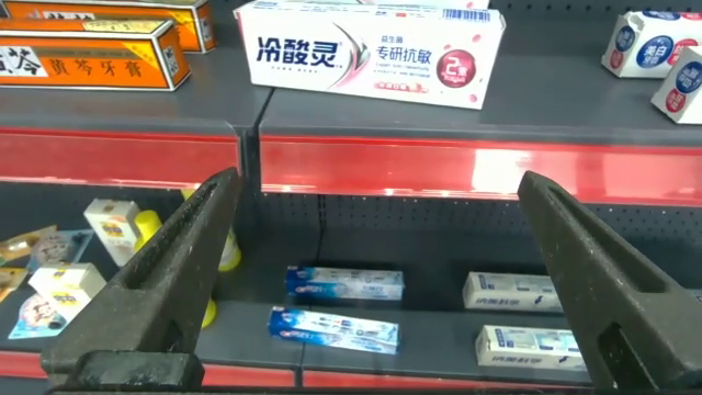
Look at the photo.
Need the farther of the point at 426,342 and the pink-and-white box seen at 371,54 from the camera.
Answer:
point at 426,342
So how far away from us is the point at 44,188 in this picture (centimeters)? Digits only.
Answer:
78.8
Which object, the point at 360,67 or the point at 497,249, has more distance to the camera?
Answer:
point at 497,249
